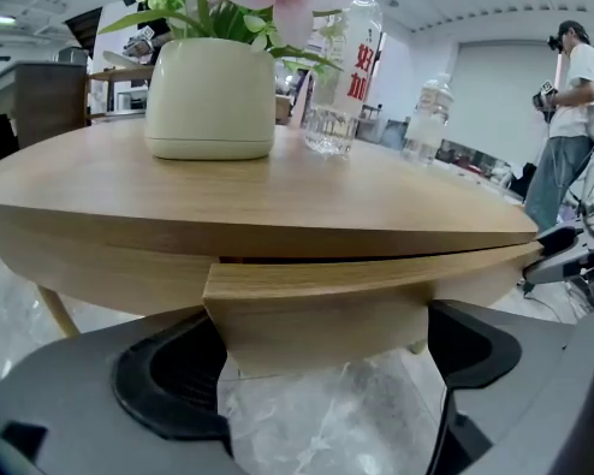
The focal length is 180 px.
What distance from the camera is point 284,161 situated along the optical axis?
0.129 metres

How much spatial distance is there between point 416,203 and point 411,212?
2.0cm

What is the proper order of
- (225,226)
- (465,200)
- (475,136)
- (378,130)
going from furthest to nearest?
(378,130) > (475,136) > (465,200) > (225,226)

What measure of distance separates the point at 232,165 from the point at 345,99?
0.133m

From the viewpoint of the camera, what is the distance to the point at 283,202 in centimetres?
7.6

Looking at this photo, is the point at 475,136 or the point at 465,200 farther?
the point at 475,136

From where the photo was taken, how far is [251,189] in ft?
0.268

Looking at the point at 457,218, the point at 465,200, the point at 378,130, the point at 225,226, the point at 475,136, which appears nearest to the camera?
the point at 225,226

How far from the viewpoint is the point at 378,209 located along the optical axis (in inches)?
3.29

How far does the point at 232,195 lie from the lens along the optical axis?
2.91 inches

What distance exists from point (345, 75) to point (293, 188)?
0.144 meters

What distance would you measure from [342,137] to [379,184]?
9.1 cm

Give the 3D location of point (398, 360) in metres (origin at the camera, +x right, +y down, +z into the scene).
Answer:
(0.257, 0.341, 0.401)

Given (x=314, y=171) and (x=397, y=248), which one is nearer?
(x=397, y=248)

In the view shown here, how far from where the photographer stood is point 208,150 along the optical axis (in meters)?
0.101

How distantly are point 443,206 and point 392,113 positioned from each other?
405.2cm

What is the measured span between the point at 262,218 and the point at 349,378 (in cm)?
48.0

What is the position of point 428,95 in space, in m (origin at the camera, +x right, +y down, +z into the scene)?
(0.235, -0.260, 0.218)

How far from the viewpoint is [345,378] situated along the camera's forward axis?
14.68 inches

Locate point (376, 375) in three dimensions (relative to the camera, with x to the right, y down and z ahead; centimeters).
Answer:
(18.2, 35.1, 37.3)

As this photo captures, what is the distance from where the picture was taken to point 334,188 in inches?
3.87

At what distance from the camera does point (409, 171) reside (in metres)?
0.194

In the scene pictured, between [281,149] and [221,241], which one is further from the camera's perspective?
[281,149]
